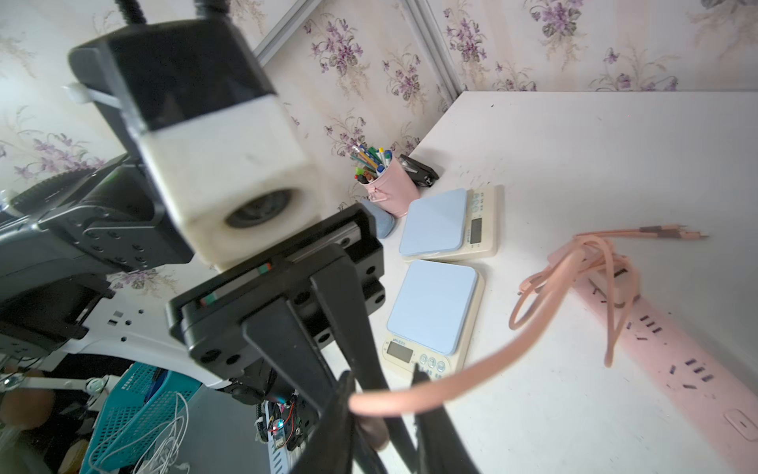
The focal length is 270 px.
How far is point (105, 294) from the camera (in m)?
0.32
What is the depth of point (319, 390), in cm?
10.8
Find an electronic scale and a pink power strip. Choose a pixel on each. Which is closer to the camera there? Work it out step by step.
Electronic scale: pixel (435, 307), depth ≈ 39.7 cm
Pink power strip: pixel (677, 348), depth ≈ 25.2 cm
Depths: 25.2 < 39.7
Closer to the camera: pink power strip
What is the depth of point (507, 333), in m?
0.35
